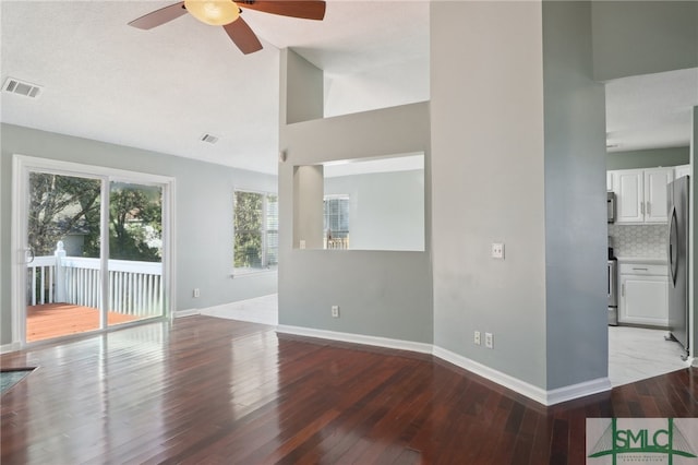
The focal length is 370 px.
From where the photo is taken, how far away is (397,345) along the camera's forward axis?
4.03m

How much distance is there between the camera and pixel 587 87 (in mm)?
2908

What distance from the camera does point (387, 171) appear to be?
26.3 feet

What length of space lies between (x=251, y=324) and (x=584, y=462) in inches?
167

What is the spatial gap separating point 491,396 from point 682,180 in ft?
10.2

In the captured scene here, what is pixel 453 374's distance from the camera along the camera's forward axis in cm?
326

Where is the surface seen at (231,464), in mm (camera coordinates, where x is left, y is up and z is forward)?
(630, -1246, 1997)

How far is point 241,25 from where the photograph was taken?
271 centimetres

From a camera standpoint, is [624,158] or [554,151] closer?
[554,151]

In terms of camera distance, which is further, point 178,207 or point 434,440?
point 178,207

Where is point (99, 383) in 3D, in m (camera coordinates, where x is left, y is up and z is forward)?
(2.12, -1.28, 3.15)

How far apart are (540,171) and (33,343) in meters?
5.55

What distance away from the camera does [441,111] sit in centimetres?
366

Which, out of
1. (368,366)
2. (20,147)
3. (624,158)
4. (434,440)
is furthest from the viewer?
(624,158)

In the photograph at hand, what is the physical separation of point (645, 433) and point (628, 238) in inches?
152

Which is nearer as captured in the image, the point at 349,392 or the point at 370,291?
the point at 349,392

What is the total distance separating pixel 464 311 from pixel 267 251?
17.4 feet

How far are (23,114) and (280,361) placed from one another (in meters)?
3.80

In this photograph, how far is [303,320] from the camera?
4.61m

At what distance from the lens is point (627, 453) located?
2143mm

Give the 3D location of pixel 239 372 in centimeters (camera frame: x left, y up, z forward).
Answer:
(100, -128, 338)

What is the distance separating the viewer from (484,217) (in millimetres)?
3199

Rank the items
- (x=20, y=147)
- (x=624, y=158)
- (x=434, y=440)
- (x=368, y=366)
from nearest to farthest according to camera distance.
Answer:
(x=434, y=440), (x=368, y=366), (x=20, y=147), (x=624, y=158)
